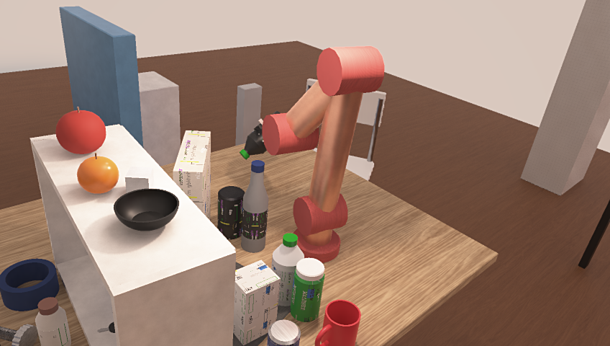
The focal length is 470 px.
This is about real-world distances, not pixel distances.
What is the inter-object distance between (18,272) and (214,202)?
1.651ft

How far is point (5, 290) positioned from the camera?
88.5cm

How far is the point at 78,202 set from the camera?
0.712 m

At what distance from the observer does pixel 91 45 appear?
1977 mm

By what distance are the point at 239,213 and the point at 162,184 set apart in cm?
37.4

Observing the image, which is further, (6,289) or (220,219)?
(220,219)

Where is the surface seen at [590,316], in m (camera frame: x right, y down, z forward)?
(1.425, 0.715, 2.320)

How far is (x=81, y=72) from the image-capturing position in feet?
7.079

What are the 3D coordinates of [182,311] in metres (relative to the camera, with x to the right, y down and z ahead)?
(-0.167, 0.188, 0.632)

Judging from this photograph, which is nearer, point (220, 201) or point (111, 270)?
point (111, 270)

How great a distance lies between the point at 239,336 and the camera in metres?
0.889

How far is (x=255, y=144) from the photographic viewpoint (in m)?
1.312

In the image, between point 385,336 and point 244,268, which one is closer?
point 244,268

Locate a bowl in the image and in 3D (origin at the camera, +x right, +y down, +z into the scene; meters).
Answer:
(146, 208), at (-0.240, 0.054, 0.704)

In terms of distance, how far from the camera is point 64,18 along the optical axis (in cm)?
213.9

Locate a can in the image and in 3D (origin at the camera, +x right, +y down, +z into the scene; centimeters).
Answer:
(230, 211), at (-18.0, 9.3, 112.6)

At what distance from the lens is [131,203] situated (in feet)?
2.279

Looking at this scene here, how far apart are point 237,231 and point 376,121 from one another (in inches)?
57.05

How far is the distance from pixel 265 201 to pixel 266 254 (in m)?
0.144

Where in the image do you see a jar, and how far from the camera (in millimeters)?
[307, 290], 906 millimeters
